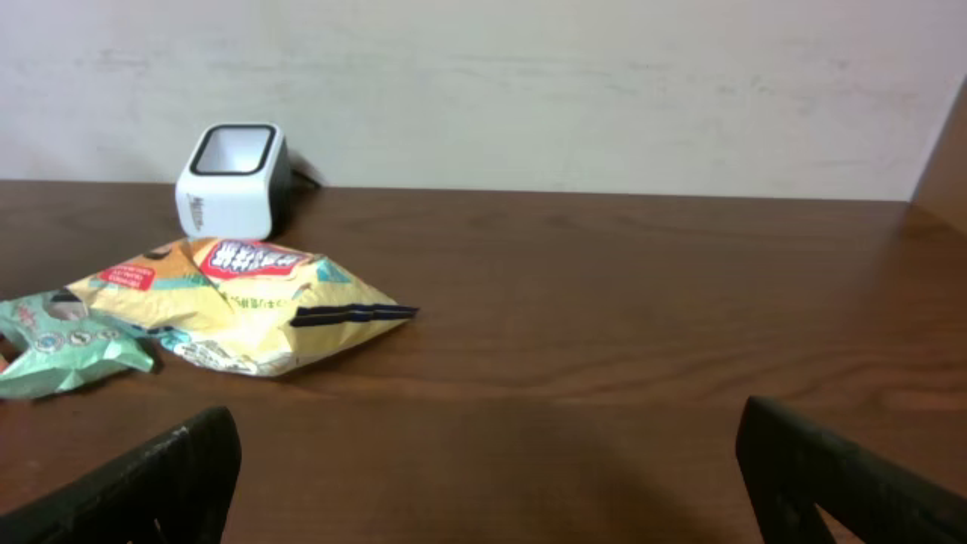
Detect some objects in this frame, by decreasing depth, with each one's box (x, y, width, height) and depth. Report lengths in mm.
- white electronic device: [175, 124, 117, 116], 464 mm
- yellow snack bag: [68, 239, 349, 137], 325 mm
- green snack bag: [0, 290, 153, 109], 308 mm

